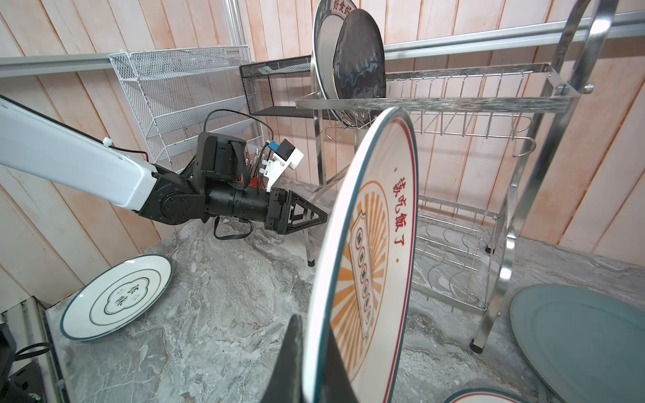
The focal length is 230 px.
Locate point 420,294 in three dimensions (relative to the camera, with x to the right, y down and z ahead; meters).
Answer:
(0.211, 0.169, 0.422)

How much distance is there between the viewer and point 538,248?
0.481 m

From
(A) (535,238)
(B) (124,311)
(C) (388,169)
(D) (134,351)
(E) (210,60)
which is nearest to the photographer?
(C) (388,169)

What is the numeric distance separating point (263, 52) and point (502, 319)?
0.880 metres

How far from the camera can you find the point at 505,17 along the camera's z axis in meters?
0.419

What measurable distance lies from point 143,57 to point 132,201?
428mm

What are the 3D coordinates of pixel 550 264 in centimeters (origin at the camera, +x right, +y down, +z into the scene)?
(48.2, 12.3, 44.7)

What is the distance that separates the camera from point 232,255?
0.566 m

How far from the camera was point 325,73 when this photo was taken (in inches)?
13.55

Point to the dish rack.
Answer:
(436, 101)

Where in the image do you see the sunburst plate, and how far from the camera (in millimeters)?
(370, 244), 132 millimeters

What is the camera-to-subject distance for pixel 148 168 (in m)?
0.300

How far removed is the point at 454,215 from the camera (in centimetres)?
59.9

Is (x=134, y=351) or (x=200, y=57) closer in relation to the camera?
(x=134, y=351)

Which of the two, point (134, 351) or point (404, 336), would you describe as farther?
point (134, 351)

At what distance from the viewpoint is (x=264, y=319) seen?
0.415 meters

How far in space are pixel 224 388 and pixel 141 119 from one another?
602 millimetres

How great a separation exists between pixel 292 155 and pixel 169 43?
543 mm

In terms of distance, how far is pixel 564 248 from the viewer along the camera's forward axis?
0.474 m
